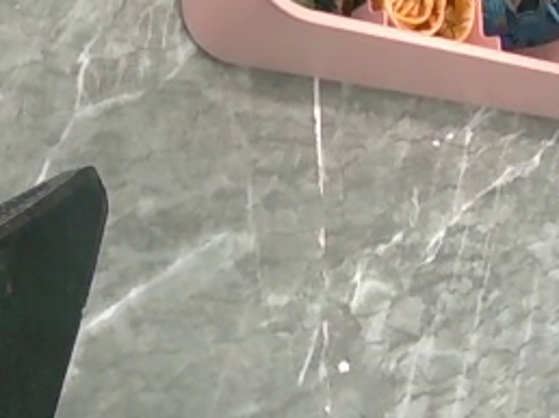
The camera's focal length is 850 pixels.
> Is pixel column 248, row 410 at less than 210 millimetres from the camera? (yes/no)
no
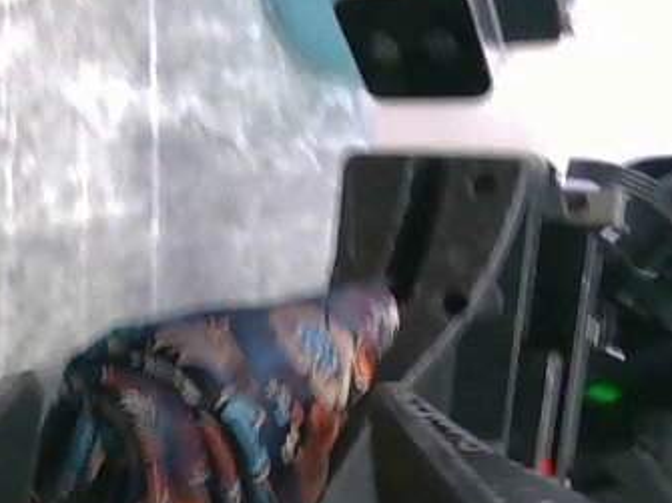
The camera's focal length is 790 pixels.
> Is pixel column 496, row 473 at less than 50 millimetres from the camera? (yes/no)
no
